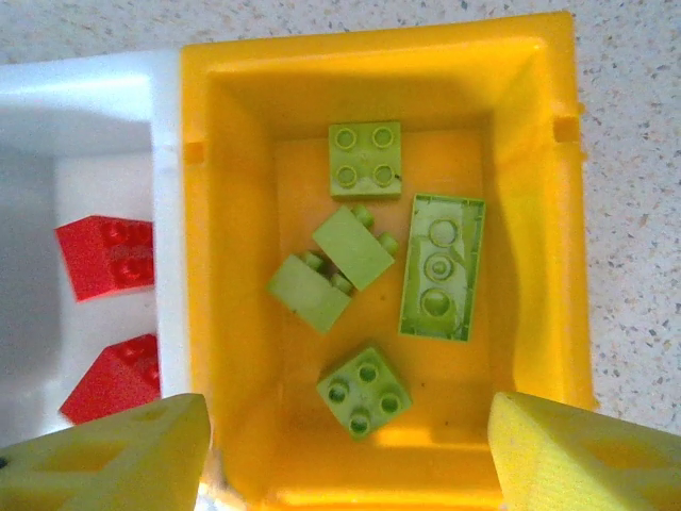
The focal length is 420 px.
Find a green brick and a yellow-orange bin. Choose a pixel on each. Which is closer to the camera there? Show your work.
Green brick: at (365, 394), depth ≈ 18.1 cm
Yellow-orange bin: at (481, 95), depth ≈ 15.1 cm
Depths: 15.1 < 18.1
Closer to the camera: yellow-orange bin
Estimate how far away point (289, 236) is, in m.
0.20
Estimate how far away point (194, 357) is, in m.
0.13
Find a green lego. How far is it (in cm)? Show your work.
Location: (445, 233)
Opposite edges: (433, 336), (450, 196)
Span in pixels = √((450 − 433)² + (336 − 196)²) = 141 px
True span ≈ 6.3 cm
Depth = focal length × true span / span in pixels = 420 × 6.3 / 141 = 18.8 cm
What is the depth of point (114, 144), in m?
0.20
